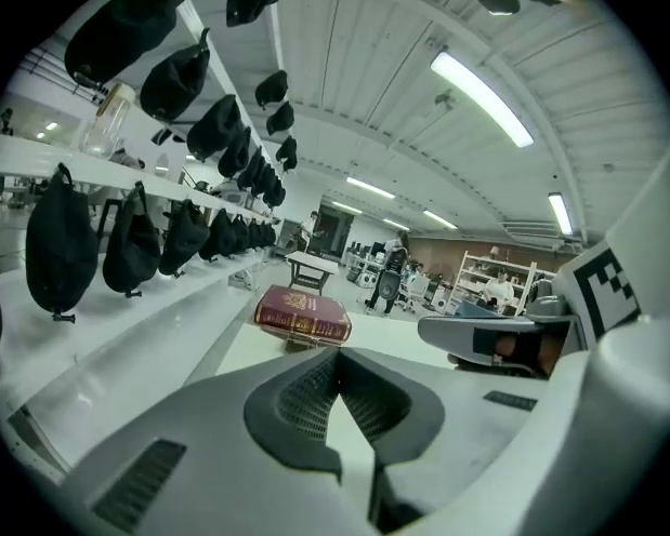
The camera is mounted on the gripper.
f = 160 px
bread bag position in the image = can't see any bread bag
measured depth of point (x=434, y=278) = 4.60 metres
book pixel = (x=303, y=313)
